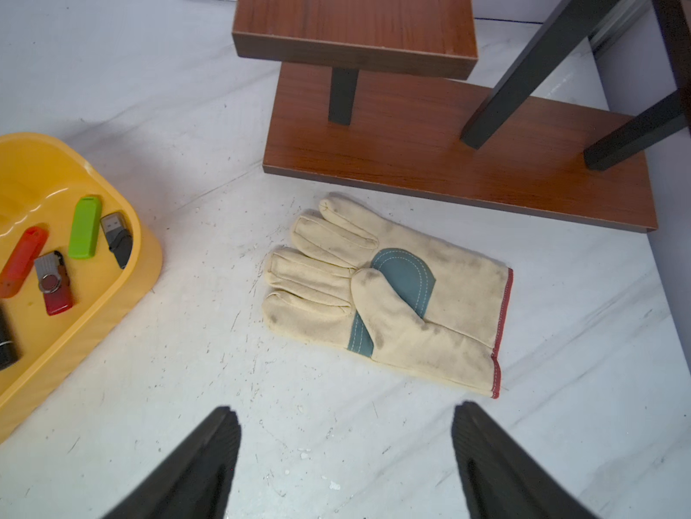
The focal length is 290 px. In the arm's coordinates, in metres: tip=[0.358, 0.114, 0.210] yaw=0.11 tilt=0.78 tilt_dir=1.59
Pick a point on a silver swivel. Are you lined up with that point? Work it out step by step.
Silver swivel: pixel (52, 283)
Where the gripper would land if lowered straight down: (327, 376)
Offset right in the image ~ -0.250 m
Offset up in the image ~ 0.073 m
Image right, in the arm's axes = (cos(yaw), sin(yaw)) = (cos(0.11), sin(0.11)) = (0.994, 0.110)
Image up, in the arm's axes = (-sin(yaw), cos(yaw)) = (-0.110, 0.994)
Move = offset right * image right + offset up * image up = -0.250 * (0.994, 0.110) + 0.073 * (-0.110, 0.994) = (-0.257, 0.045) m
New position = tip + move = (0.358, 0.114) + (-0.257, 0.045) = (0.101, 0.159) m
Length of the move = sqrt((-0.257)**2 + 0.045**2) = 0.261 m
Lined up (within 0.02 m)? 0.261 >= 0.02, so no
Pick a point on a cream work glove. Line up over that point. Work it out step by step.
Cream work glove: pixel (392, 287)
Where the gripper would land if lowered straight down: (327, 376)
Offset right in the image ~ 0.064 m
Offset up in the image ~ 0.080 m
Image right, in the arm's axes = (cos(yaw), sin(yaw)) = (cos(0.11), sin(0.11)) = (0.994, 0.110)
Image up, in the arm's axes = (-sin(yaw), cos(yaw)) = (-0.110, 0.994)
Move = offset right * image right + offset up * image up = 0.064 * (0.994, 0.110) + 0.080 * (-0.110, 0.994) = (0.055, 0.087) m
New position = tip + move = (0.358, 0.114) + (0.055, 0.087) = (0.413, 0.201) m
Length of the move = sqrt(0.055**2 + 0.087**2) = 0.103 m
Lined up before moving (within 0.02 m)? 0.103 >= 0.02, so no
